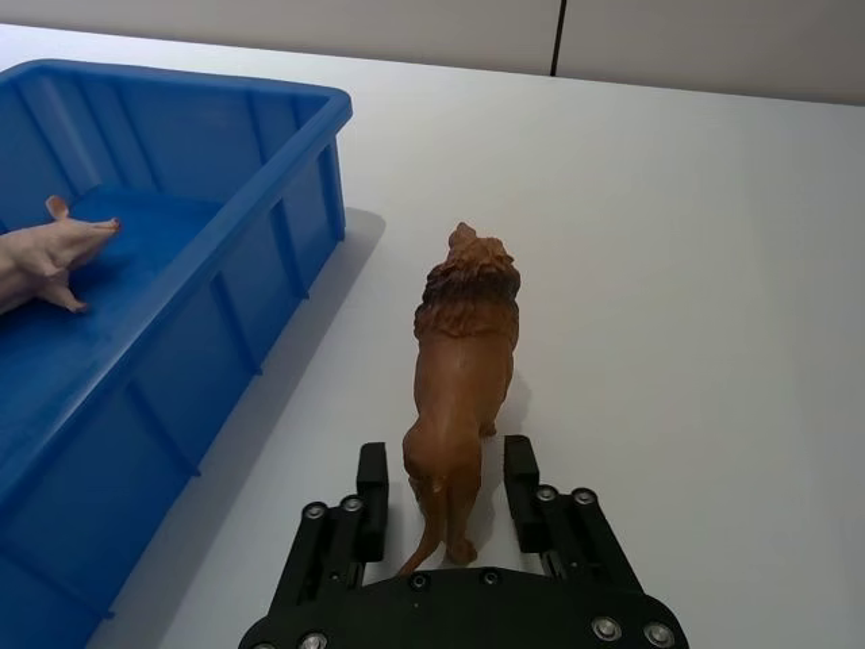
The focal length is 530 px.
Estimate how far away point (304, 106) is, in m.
0.247
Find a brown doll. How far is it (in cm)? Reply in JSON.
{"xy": [466, 317], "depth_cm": 16.2}
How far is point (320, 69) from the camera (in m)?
0.444
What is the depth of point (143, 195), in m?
0.307
